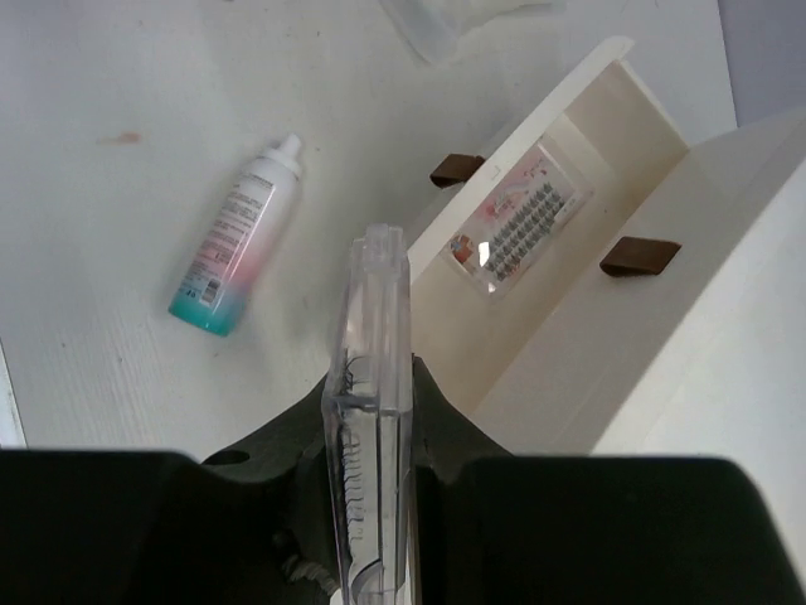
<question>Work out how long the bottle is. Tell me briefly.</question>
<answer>Somewhere around 15.6 centimetres.</answer>
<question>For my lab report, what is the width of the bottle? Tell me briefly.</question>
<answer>About 4.0 centimetres.</answer>
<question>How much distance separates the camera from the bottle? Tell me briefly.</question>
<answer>That's 33.8 centimetres.</answer>
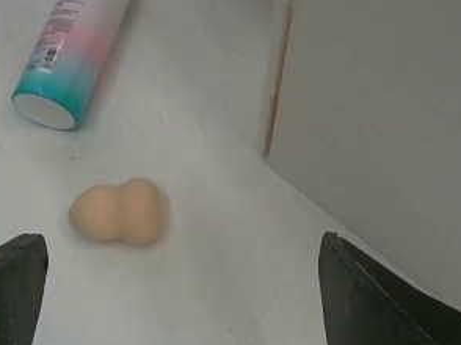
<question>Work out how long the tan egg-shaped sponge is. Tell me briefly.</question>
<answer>Somewhere around 5.5 centimetres.</answer>
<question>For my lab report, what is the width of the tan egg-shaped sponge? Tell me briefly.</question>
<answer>About 3.1 centimetres.</answer>
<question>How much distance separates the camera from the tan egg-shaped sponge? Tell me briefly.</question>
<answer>That's 34.8 centimetres.</answer>
